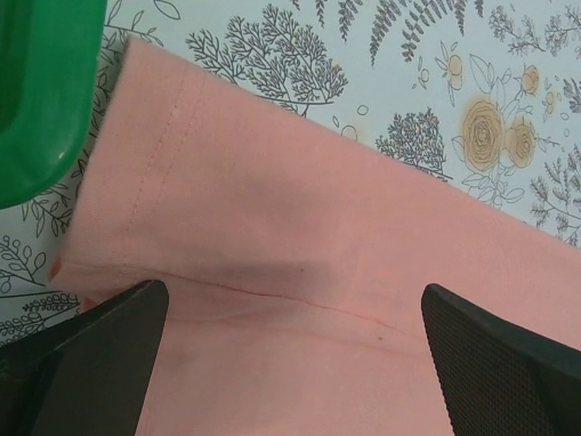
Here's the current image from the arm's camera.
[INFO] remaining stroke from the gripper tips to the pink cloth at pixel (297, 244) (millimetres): 31
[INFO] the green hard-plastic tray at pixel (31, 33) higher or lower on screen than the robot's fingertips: higher
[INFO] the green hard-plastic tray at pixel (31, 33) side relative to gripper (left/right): left
